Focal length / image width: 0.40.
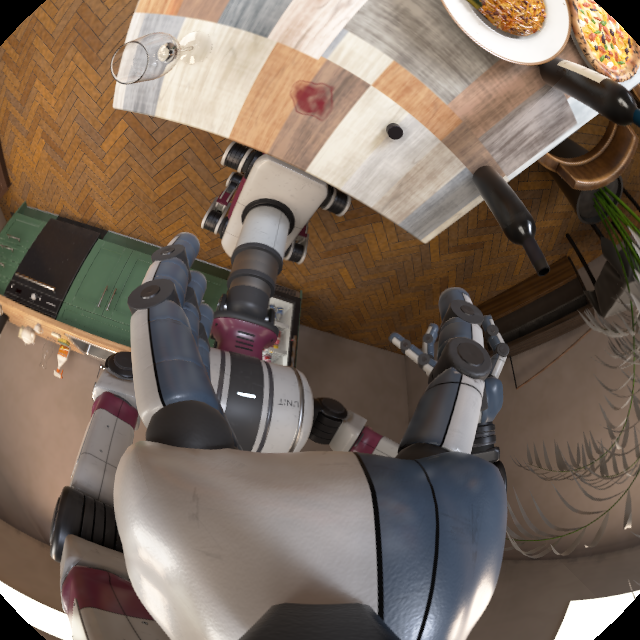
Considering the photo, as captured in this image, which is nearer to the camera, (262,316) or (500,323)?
(262,316)

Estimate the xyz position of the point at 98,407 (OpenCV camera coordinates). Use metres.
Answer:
(-0.342, 0.135, 0.269)

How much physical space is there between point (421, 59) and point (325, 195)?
540mm

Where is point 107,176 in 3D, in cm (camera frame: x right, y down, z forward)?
(-139.1, -94.0, 105.4)

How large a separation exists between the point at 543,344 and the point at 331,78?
2.703 meters

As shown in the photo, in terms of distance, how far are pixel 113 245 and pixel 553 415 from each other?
3.947 m

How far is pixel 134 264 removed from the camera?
146.6 centimetres

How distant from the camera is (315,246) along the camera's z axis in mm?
1721

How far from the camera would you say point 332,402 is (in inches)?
24.18

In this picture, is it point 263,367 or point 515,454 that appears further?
point 515,454

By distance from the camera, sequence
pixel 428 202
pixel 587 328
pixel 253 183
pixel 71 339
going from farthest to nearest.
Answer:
pixel 587 328
pixel 71 339
pixel 253 183
pixel 428 202

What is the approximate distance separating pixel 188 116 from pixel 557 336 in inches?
113.70

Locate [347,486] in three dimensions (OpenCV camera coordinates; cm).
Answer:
(0.4, 2.2, 2.9)

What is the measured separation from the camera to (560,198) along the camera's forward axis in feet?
3.343

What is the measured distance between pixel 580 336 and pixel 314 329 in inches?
111.07

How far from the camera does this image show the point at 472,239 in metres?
1.520

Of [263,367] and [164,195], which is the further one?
[164,195]

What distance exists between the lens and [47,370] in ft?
3.903

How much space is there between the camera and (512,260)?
1.631 metres

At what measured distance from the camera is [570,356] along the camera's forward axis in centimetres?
150.0

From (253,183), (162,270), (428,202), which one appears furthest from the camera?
(253,183)

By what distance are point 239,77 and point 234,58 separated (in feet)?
0.143

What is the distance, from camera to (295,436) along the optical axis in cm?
46.4
